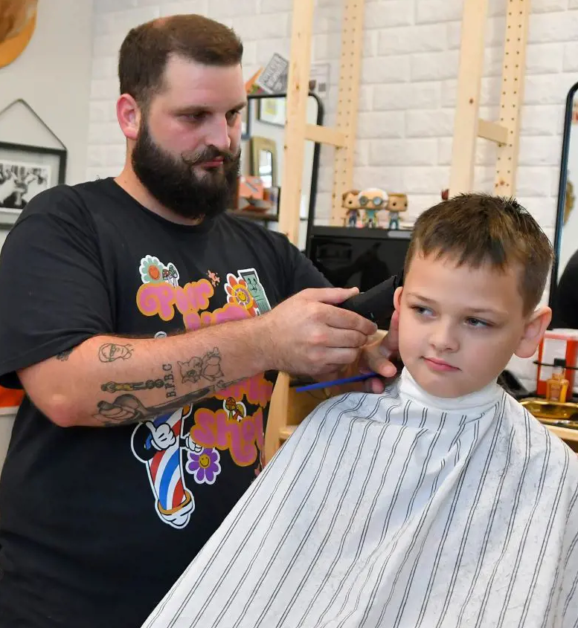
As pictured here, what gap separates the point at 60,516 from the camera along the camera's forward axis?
1286mm

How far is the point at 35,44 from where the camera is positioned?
365cm

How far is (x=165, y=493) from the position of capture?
1.30 m

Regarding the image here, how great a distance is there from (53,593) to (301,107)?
1752 mm

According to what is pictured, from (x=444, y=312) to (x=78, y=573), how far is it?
0.73 m

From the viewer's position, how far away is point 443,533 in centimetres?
122

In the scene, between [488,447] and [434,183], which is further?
[434,183]

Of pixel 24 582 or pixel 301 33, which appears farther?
pixel 301 33

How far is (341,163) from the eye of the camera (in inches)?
117

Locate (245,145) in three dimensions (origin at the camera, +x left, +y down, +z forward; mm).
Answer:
(177, -680, 3157)

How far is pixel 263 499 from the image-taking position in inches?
51.1

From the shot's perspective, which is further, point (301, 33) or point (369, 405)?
point (301, 33)

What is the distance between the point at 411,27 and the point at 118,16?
156cm

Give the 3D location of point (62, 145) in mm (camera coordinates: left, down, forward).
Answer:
(1085, -808, 3752)

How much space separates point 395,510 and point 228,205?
2.20 feet

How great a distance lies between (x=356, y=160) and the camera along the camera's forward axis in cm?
299

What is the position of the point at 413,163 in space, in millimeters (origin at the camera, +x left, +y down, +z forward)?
(-454, -552, 2867)

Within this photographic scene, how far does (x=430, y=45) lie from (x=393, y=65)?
0.49 feet

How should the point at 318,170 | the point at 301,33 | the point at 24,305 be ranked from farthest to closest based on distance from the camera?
the point at 318,170
the point at 301,33
the point at 24,305

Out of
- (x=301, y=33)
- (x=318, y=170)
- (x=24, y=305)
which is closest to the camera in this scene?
(x=24, y=305)

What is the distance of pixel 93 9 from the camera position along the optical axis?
3.80 meters

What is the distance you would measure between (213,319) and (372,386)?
0.32 metres

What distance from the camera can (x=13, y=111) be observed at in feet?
11.8
